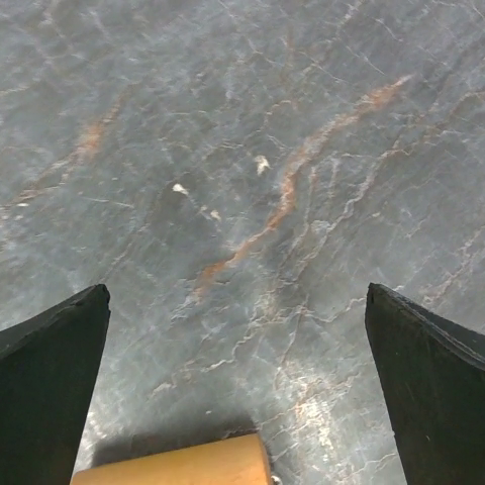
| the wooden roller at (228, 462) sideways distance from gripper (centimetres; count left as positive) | 0.4 |
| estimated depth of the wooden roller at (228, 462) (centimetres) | 20.6 |
